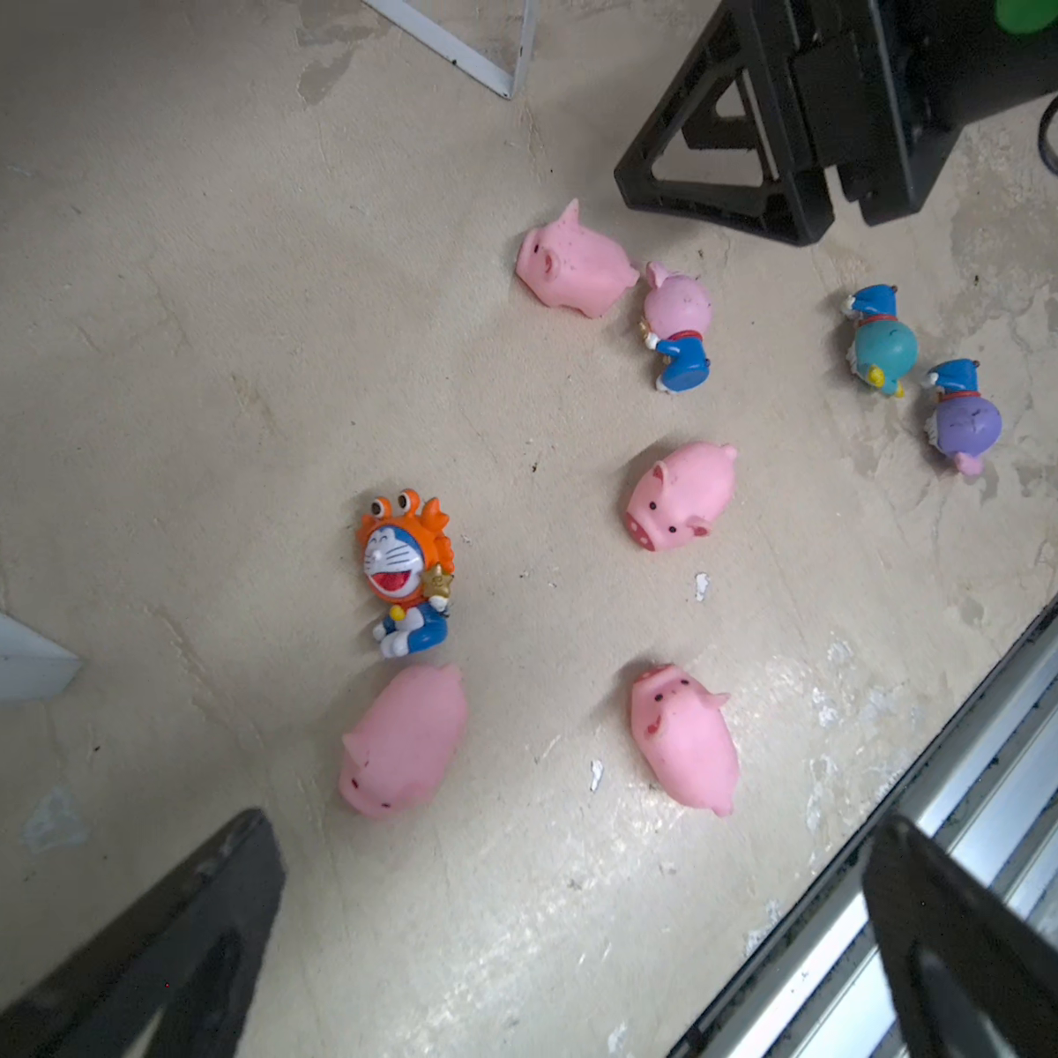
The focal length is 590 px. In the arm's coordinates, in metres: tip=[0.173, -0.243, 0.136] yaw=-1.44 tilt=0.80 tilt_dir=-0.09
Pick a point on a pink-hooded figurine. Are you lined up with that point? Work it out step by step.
Pink-hooded figurine: pixel (675, 302)
Spot straight below the gripper: (495, 777)
Offset right in the picture ≈ 0.066 m
Offset up in the picture ≈ 0.175 m
Picture right, in the arm's axes = (cos(yaw), sin(yaw)) = (cos(-1.44), sin(-1.44)) = (0.130, -0.991)
Picture up, in the arm's axes = (-sin(yaw), cos(yaw)) = (0.991, 0.130)
Move = offset right × picture right + offset up × picture up = 0.066 × (0.130, -0.991) + 0.175 × (0.991, 0.130) = (0.182, -0.043) m
New position = tip + move = (0.173, -0.243) + (0.182, -0.043) = (0.355, -0.286) m
Distance to move = √(0.182² + (-0.043)²) = 0.187 m
Lined up (within 0.02 m)? 0.187 ≥ 0.02, so no
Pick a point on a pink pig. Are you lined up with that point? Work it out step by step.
Pink pig: pixel (398, 747)
Spot straight below the gripper: (495, 777)
Offset right in the picture ≈ -0.033 m
Offset up in the picture ≈ 0.011 m
Picture right, in the arm's axes = (cos(yaw), sin(yaw)) = (cos(-1.44), sin(-1.44)) = (0.130, -0.991)
Picture up, in the arm's axes = (-sin(yaw), cos(yaw)) = (0.991, 0.130)
Move = offset right × picture right + offset up × picture up = -0.033 × (0.130, -0.991) + 0.011 × (0.991, 0.130) = (0.007, 0.034) m
New position = tip + move = (0.173, -0.243) + (0.007, 0.034) = (0.180, -0.209) m
Distance to move = √(0.007² + 0.034²) = 0.035 m
Lined up (within 0.02 m)? 0.035 ≥ 0.02, so no
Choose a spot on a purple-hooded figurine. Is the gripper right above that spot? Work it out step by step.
Purple-hooded figurine: pixel (963, 428)
Spot straight below the gripper: (495, 777)
Offset right in the picture ≈ 0.203 m
Offset up in the picture ≈ 0.136 m
Picture right, in the arm's axes = (cos(yaw), sin(yaw)) = (cos(-1.44), sin(-1.44)) = (0.130, -0.991)
Picture up, in the arm's axes = (-sin(yaw), cos(yaw)) = (0.991, 0.130)
Move = offset right × picture right + offset up × picture up = 0.203 × (0.130, -0.991) + 0.136 × (0.991, 0.130) = (0.161, -0.183) m
New position = tip + move = (0.173, -0.243) + (0.161, -0.183) = (0.334, -0.426) m
Distance to move = √(0.161² + (-0.183)²) = 0.244 m
Lined up (within 0.02 m)? 0.244 ≥ 0.02, so no
